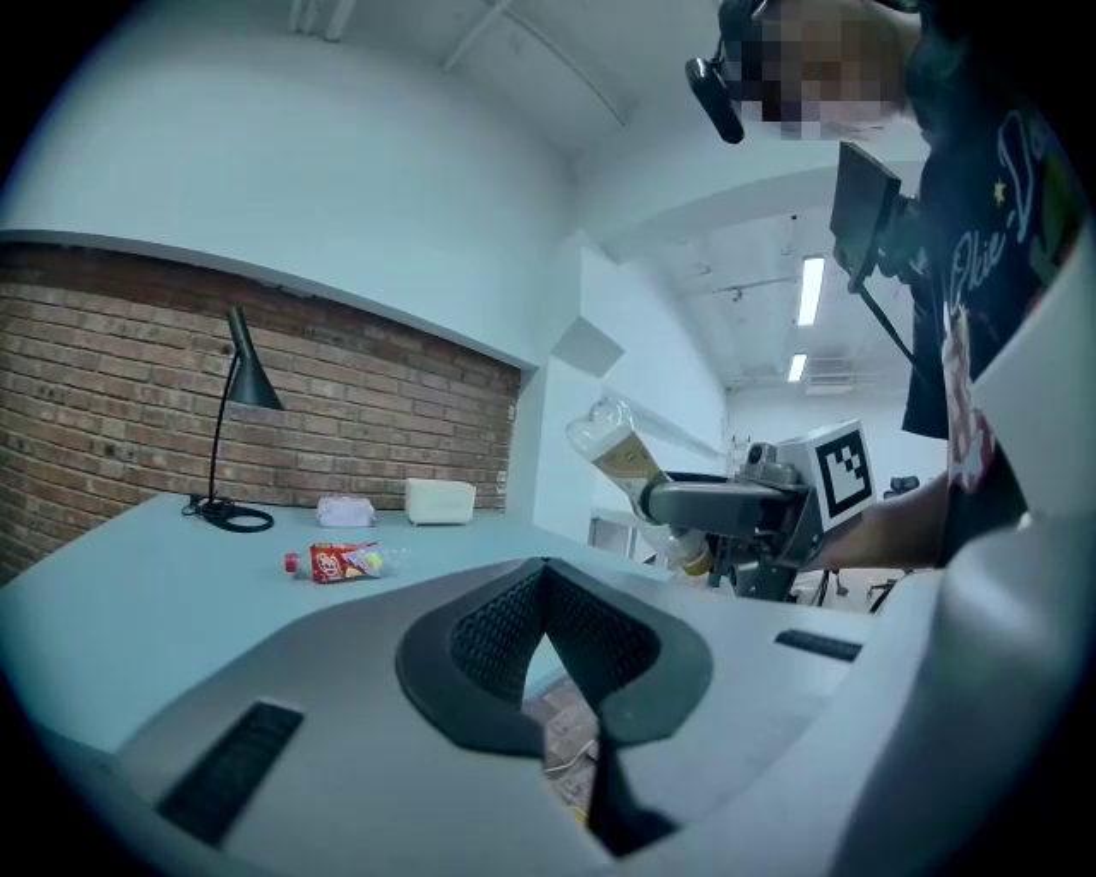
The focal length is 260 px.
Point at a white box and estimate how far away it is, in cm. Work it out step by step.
Location: (432, 501)
Opposite edges: (406, 501), (473, 505)
Size in the image = sqrt((473 - 406)^2 + (505 - 501)^2) = 67 px
True size: about 20.2 cm
Depth = focal length * true size / size in the image = 260 * 20.2 / 67 = 78.4 cm
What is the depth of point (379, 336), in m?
0.78
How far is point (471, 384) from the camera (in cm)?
104.2
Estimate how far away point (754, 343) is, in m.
3.30
